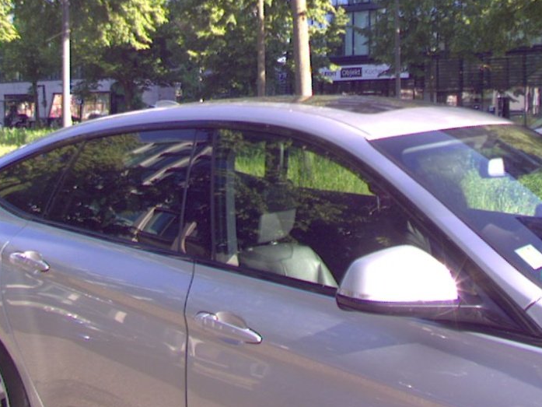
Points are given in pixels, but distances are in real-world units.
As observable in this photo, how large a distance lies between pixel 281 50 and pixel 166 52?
1255 cm

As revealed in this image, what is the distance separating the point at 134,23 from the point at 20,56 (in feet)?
65.5

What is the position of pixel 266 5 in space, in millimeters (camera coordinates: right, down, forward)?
(-164, -6729, 26616)

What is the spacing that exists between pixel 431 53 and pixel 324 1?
8.40 meters

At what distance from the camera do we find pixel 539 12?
18577 millimetres

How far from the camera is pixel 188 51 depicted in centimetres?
3999

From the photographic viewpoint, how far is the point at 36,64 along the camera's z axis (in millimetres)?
49964

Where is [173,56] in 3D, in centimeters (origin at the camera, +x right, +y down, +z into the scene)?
(-510, -745, 3983)

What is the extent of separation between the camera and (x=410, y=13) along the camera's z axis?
31.9 metres

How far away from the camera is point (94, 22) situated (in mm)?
29275

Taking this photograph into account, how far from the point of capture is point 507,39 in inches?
768

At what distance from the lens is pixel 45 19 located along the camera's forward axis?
3010 cm

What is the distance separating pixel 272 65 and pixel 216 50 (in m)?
2.85

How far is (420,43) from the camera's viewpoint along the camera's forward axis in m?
32.6

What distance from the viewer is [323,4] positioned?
27.0 metres

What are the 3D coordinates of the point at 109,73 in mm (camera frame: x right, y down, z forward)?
(-9086, -7006, 42482)

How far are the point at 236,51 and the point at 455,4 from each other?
45.7 feet
